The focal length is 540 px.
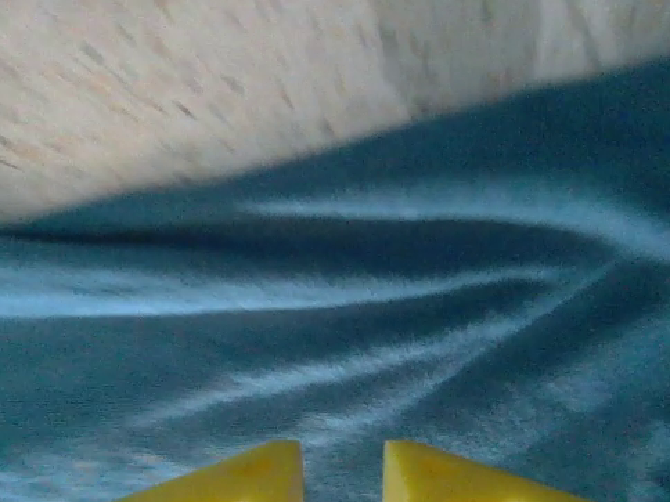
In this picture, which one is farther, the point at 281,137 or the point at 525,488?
the point at 281,137

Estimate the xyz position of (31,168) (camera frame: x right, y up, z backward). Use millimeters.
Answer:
(-70, 19, -125)

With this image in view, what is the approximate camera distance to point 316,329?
0.405 ft

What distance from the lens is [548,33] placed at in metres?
0.096

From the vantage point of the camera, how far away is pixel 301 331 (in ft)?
0.408

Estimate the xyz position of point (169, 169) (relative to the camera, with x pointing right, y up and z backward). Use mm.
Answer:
(-36, 18, -118)

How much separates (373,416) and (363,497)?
0.083ft

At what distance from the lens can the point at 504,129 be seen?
0.337 ft

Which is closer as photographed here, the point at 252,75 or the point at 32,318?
the point at 252,75

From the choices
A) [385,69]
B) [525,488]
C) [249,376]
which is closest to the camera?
[525,488]

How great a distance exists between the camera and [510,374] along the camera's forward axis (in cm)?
11.8

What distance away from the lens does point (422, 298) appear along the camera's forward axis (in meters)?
0.116

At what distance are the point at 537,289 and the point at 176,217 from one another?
79 mm

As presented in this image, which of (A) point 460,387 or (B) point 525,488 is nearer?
(B) point 525,488

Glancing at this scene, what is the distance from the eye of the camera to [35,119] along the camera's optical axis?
0.396ft

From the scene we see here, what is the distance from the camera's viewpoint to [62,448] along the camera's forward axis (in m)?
0.151

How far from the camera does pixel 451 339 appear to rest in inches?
4.68

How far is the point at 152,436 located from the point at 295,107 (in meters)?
0.095

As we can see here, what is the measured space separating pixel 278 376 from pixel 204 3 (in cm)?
8.3

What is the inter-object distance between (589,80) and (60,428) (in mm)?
155

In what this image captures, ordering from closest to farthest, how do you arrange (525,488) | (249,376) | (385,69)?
(525,488), (385,69), (249,376)

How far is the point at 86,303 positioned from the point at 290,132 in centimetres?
6.7

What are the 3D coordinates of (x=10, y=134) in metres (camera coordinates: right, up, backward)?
(-0.074, 0.026, -0.123)
